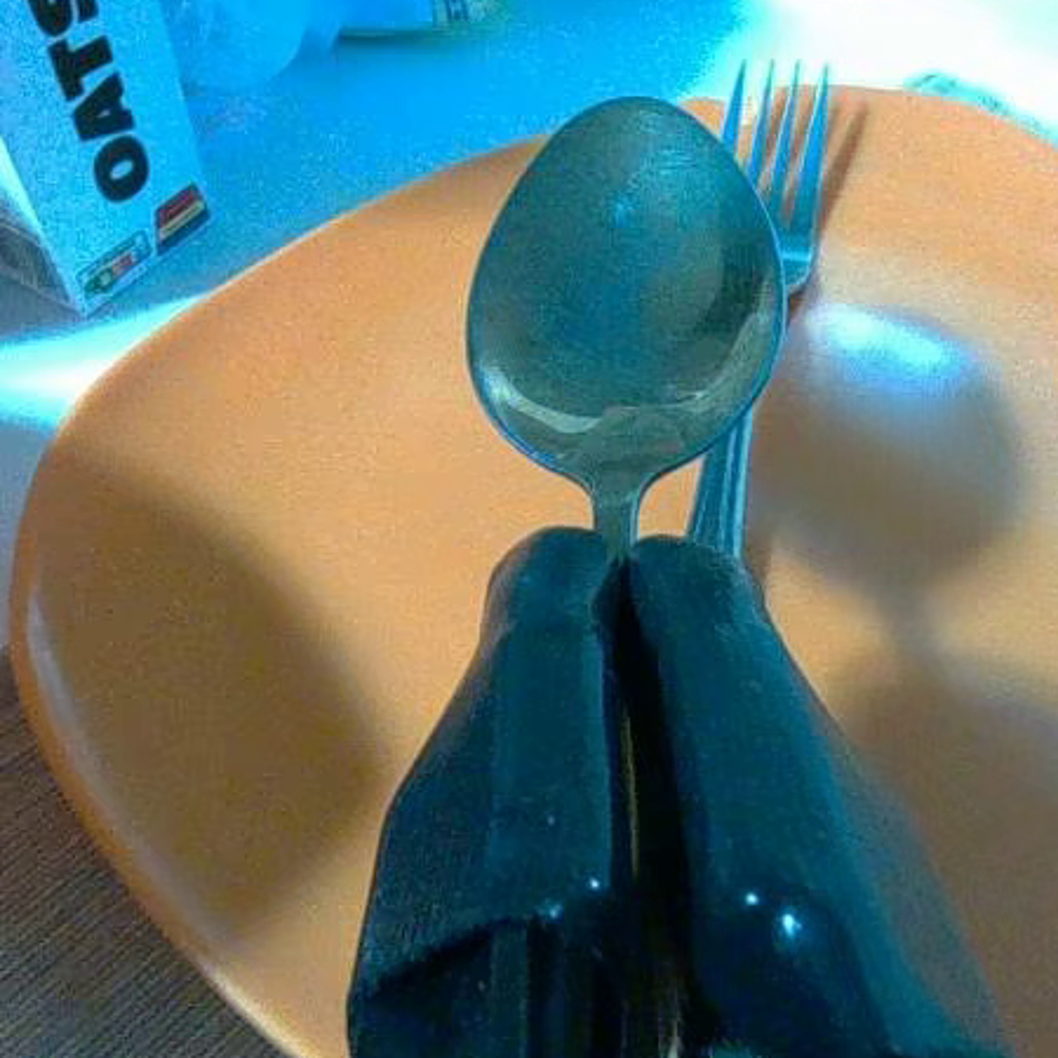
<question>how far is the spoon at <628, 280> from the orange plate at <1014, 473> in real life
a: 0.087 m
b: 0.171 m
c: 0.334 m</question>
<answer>a</answer>
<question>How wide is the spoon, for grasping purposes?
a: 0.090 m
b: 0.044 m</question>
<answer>b</answer>
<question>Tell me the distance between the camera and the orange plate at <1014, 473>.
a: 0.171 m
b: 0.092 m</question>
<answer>a</answer>
